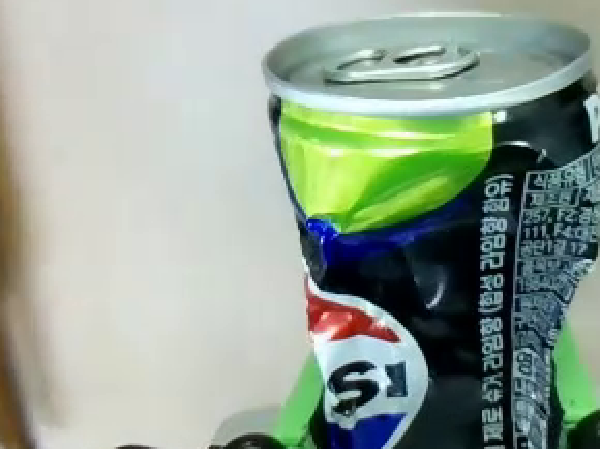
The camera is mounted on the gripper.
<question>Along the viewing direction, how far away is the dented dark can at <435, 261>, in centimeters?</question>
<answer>10.7</answer>
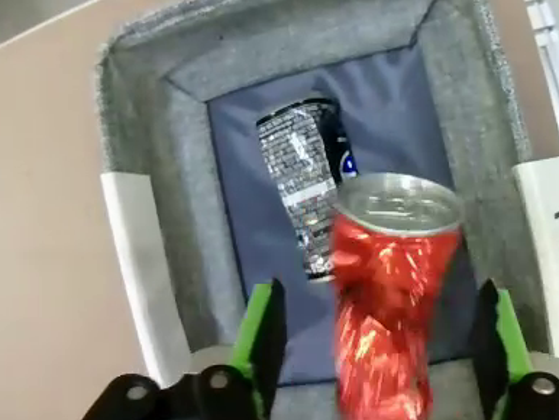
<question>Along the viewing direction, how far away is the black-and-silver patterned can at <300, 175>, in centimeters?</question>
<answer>31.5</answer>
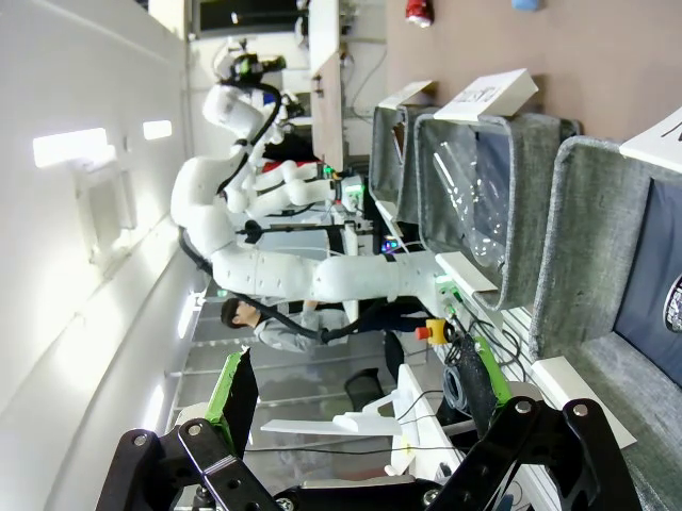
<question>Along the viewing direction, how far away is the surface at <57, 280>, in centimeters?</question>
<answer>194.3</answer>
